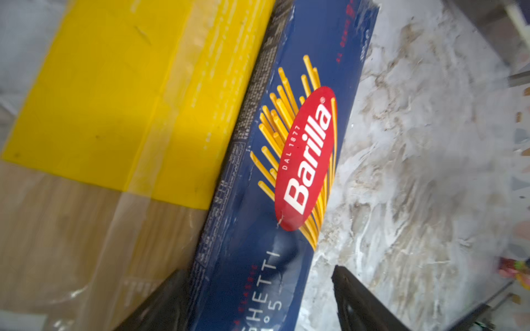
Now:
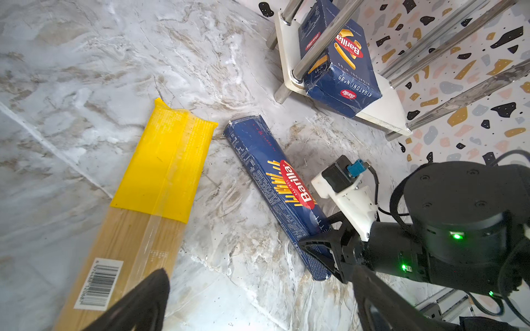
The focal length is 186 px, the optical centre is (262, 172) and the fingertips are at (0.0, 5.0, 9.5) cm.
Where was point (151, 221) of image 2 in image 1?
[125, 211]
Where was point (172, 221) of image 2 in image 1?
[177, 207]
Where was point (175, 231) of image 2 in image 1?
[181, 229]
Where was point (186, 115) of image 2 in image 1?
out of view
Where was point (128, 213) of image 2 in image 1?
[57, 186]
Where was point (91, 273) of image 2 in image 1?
out of view
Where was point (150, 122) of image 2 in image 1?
out of view
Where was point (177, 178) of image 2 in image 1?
[191, 99]
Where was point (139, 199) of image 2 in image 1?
[87, 149]
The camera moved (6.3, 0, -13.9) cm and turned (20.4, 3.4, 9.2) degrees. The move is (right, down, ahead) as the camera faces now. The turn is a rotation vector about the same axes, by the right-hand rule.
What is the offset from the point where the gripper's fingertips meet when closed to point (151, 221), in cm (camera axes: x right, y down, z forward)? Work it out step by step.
Match in image 1: (125, 211)
Lens distortion: small
Without the rotation = (125, 211) rotated by (-20.4, -3.4, -9.2) degrees = (95, 324)
Shift in y = 324 - 221 = 103 px
Pixels from centre = 324 - 172 = 152 px
Depth = (focal length * move down - pixels from centre * move ahead) / shift = (186 * 0 - 152 * (-13.9)) / 103 = (0 - (-2112.8)) / 103 = 2112.8 / 103 = 20.5 cm
Right of the camera ~ -12.2 cm
Down from the camera ~ 5.1 cm
Offset = (right, down, depth) - fingertips = (-12.2, 5.1, 20.5) - (0.0, 5.0, 9.5) = (-12.2, 0.1, 11.0) cm
Between the fingers? no
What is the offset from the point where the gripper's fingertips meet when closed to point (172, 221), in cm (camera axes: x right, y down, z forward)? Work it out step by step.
Match in image 1: (177, 207)
Lens distortion: small
Without the rotation = (177, 207) rotated by (-20.4, -3.4, -9.2) degrees = (162, 304)
Shift in y = 304 - 221 = 83 px
Pixels from centre = 304 - 172 = 132 px
Depth = (focal length * move down - pixels from centre * move ahead) / shift = (186 * 0 - 132 * (-13.9)) / 83 = (0 - (-1834.8)) / 83 = 1834.8 / 83 = 22.1 cm
Right of the camera ~ -10.5 cm
Down from the camera ~ 5.4 cm
Offset = (right, down, depth) - fingertips = (-10.5, 5.4, 22.1) - (0.0, 5.0, 9.5) = (-10.5, 0.4, 12.6) cm
Between the fingers? no
